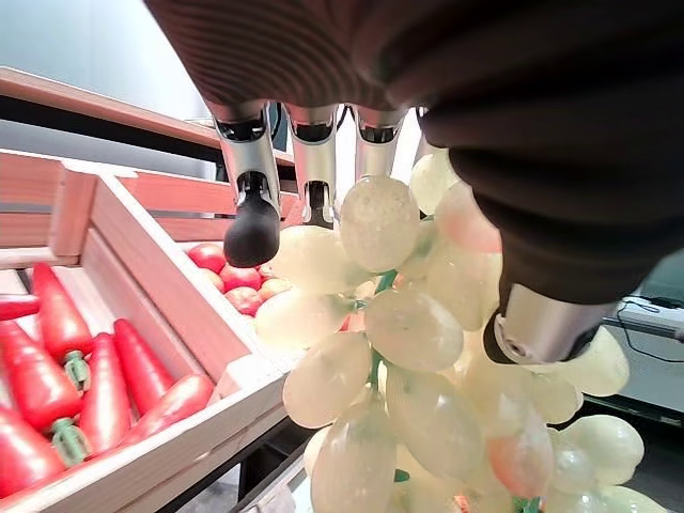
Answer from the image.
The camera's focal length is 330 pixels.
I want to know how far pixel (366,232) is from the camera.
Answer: The depth is 4.1 inches.
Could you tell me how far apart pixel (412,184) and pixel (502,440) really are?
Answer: That's roughly 3.9 inches.
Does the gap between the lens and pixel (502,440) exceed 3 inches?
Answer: yes
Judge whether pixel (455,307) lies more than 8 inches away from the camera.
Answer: no
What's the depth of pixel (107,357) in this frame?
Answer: Around 14.1 inches.
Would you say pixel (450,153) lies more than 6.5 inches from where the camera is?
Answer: no
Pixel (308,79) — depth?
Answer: 2.8 inches or so.
